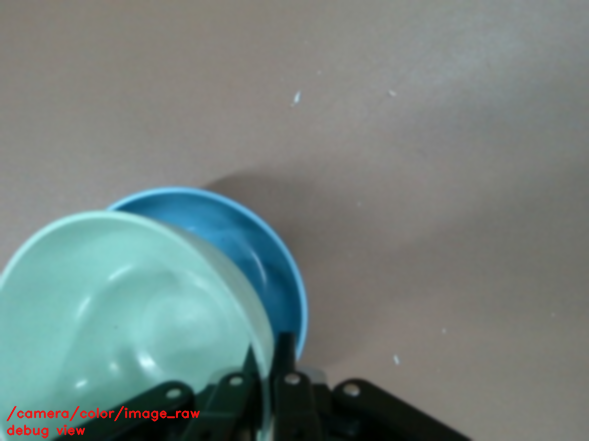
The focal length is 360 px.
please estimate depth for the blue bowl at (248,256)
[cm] 22.4
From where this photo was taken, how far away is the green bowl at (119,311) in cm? 19.0
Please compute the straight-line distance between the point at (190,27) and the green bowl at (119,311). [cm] 17.2
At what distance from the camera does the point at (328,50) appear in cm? 21.2
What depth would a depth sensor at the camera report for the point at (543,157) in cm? 21.4
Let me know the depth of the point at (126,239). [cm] 16.8
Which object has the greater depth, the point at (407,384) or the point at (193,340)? point at (407,384)
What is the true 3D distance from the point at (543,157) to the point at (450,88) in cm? 7.1
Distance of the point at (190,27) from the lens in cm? 21.5
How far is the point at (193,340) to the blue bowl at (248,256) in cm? 5.9
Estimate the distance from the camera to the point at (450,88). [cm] 21.1
